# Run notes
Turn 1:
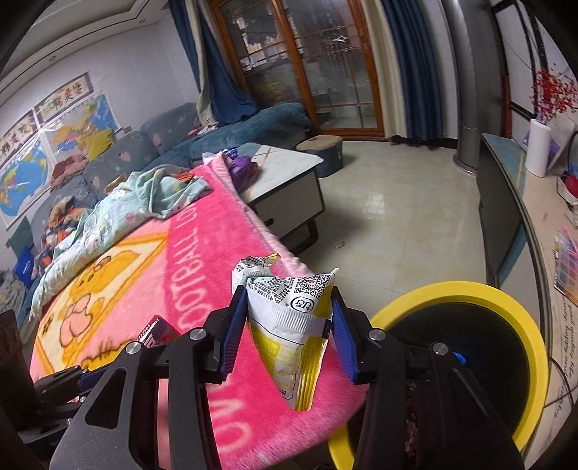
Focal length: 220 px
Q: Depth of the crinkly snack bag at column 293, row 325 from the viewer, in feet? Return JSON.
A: {"answer_ft": 0.3}
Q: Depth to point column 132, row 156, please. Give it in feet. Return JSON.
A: {"answer_ft": 6.7}
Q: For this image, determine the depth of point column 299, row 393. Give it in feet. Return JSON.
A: {"answer_ft": 0.3}
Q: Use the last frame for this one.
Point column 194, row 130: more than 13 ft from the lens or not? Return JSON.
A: {"answer": false}
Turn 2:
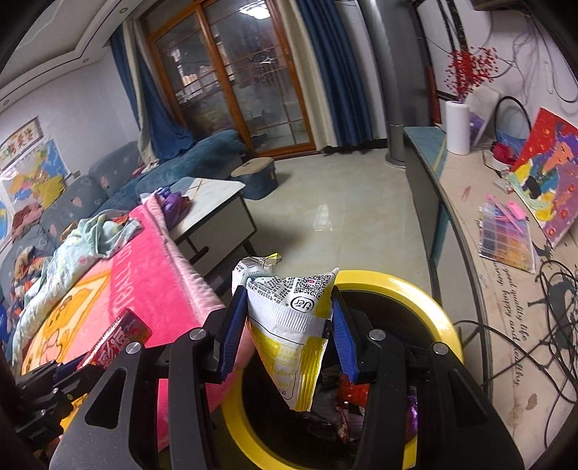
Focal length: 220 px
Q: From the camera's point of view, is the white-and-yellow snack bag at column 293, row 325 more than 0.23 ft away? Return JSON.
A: {"answer": true}
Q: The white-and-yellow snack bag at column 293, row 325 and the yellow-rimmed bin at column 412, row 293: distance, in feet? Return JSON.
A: {"answer_ft": 0.7}
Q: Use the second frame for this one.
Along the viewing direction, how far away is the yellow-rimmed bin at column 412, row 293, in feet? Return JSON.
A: {"answer_ft": 0.8}
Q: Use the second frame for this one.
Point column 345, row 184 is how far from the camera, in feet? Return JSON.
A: {"answer_ft": 4.9}
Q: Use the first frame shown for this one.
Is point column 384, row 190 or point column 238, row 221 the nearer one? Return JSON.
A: {"answer": "point column 238, row 221"}
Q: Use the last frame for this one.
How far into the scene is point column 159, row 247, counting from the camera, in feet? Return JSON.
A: {"answer_ft": 1.3}
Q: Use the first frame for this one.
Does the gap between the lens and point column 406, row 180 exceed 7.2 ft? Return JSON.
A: {"answer": false}
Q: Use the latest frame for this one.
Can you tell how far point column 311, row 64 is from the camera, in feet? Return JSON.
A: {"answer_ft": 4.6}
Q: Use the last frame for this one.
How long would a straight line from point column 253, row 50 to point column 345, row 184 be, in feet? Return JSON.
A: {"answer_ft": 5.8}
